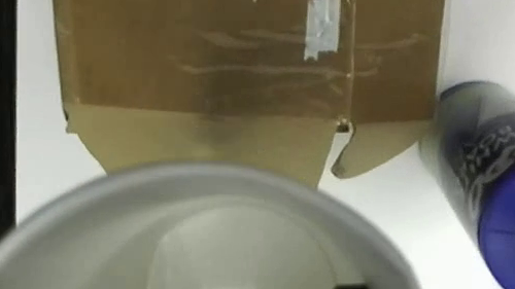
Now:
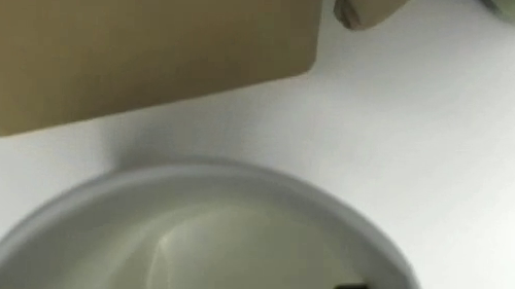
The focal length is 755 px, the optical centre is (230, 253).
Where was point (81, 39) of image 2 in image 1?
[187, 155]
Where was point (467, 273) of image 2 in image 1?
out of view
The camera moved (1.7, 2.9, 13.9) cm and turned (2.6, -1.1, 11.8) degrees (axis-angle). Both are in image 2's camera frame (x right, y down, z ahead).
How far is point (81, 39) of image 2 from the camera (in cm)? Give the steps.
Same point in image 1: (187, 155)
Lens distortion: small
Corrected for the turn = (187, 155) rotated by (-2.6, 1.1, -11.8) degrees = (186, 199)
Parallax in y = 199 - 39 = 160 px
Pixels from centre = 199 - 253 = -54 px
Depth = (focal length * move down - pixels from centre * move ahead) / parallax = (755 * 2.9 - (-54) * 13.9) / 160 = (2189.5 - (-750.6)) / 160 = 2940.1 / 160 = 18.4 cm
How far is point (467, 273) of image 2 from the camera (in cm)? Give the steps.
Same point in image 1: out of view, so can't triangulate
Estimated depth ≈ 25.2 cm
